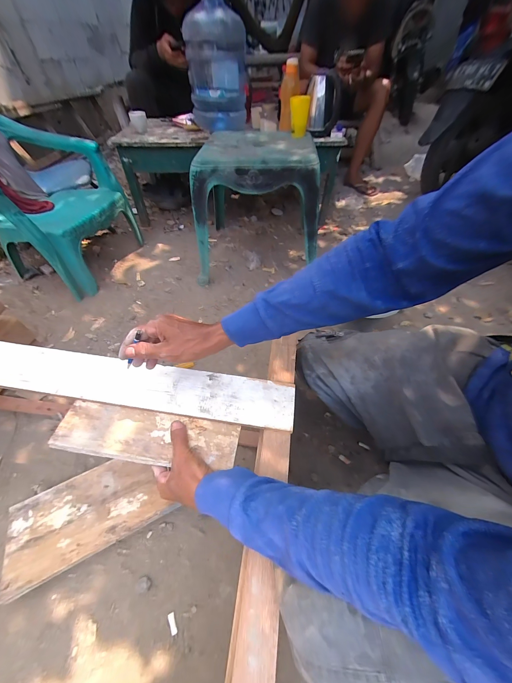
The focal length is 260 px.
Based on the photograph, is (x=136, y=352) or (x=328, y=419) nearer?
(x=136, y=352)

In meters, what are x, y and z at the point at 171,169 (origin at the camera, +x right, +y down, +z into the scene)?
(-0.375, -0.767, 1.162)

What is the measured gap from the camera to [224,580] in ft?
1.734

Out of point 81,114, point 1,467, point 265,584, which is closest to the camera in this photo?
point 265,584

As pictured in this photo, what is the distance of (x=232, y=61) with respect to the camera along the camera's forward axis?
1.001 m

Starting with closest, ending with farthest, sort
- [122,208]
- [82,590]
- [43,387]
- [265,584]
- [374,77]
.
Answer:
[265,584] < [43,387] < [82,590] < [122,208] < [374,77]

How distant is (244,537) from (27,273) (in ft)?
4.167

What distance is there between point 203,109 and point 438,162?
3.751 feet

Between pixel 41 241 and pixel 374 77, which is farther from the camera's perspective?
pixel 374 77

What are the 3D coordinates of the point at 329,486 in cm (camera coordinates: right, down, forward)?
(17.5, 34.7, 62.9)

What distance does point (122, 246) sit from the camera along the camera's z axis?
125.0 centimetres

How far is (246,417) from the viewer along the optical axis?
0.445 m

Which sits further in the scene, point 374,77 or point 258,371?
point 374,77

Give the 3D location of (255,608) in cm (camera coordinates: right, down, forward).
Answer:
(0.0, 31.4, 30.9)

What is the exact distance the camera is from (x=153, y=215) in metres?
1.445

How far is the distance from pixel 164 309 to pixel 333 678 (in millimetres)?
956

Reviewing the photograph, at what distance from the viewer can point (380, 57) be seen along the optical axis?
47.68 inches

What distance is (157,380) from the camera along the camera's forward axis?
0.483 meters

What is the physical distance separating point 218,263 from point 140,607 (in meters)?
1.119

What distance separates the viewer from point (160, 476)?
15.87 inches

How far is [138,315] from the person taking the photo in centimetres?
96.8

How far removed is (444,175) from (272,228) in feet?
3.069

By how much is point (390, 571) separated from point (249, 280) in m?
1.002
